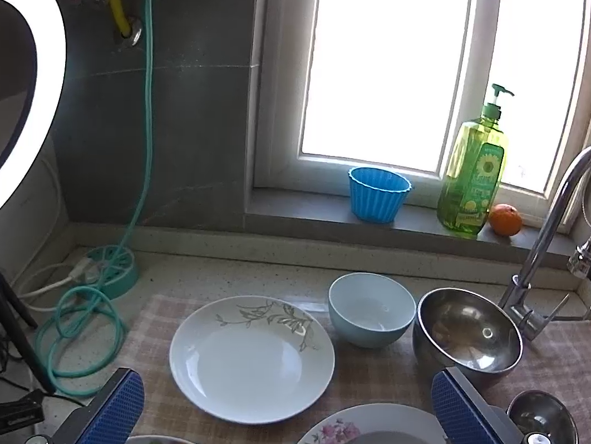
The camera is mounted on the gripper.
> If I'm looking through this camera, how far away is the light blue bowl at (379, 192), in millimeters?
529 mm
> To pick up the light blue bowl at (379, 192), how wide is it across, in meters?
0.095 m
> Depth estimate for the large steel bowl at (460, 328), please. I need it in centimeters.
39.2 cm
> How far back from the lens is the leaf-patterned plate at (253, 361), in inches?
15.2 in
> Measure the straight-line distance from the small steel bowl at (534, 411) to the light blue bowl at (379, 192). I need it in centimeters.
39.6 cm
